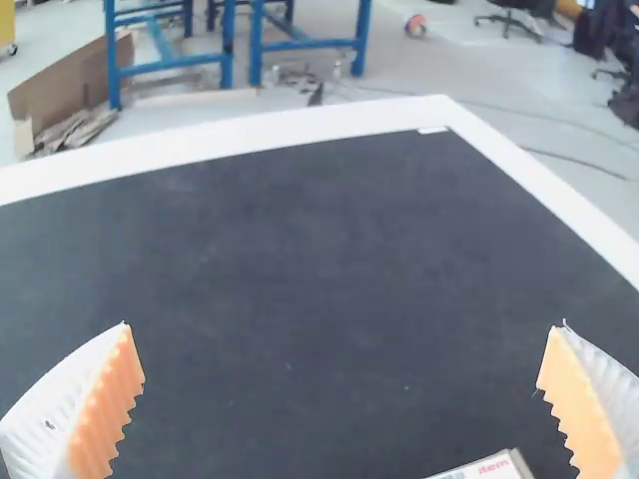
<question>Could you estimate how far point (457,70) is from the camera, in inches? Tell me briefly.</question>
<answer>Point (457,70) sits 159.7 inches from the camera.</answer>
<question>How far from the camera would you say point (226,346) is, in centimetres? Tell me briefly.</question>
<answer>The camera is separated from point (226,346) by 56.8 centimetres.</answer>
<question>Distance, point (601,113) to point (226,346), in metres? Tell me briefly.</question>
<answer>Point (601,113) and point (226,346) sit about 4.071 metres from each other.</answer>
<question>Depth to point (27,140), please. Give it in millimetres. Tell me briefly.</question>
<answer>Point (27,140) is at a depth of 2368 millimetres.</answer>
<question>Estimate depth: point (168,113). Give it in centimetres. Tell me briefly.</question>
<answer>Seen from the camera, point (168,113) lies at a depth of 279.6 centimetres.</answer>
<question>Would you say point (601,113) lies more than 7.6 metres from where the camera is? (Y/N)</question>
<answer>N</answer>
